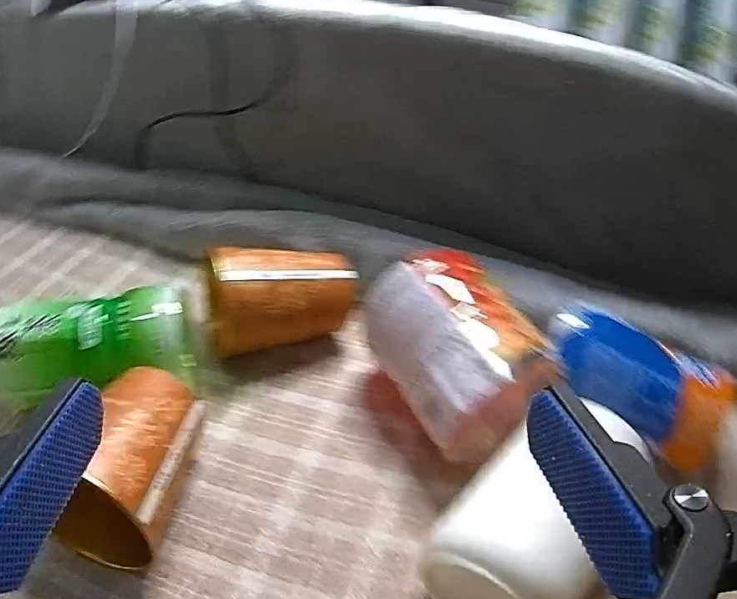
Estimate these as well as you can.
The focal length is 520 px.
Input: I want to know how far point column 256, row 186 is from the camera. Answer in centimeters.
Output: I'd say 39.6 centimeters.
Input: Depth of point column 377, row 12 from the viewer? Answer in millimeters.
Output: It's 317 millimeters away.
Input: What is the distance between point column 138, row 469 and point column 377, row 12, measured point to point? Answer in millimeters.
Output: That's roughly 314 millimeters.
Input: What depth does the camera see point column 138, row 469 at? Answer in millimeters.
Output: Somewhere near 183 millimeters.
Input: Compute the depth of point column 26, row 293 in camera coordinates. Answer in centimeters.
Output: I'd say 33.4 centimeters.
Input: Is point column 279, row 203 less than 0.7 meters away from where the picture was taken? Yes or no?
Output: Yes
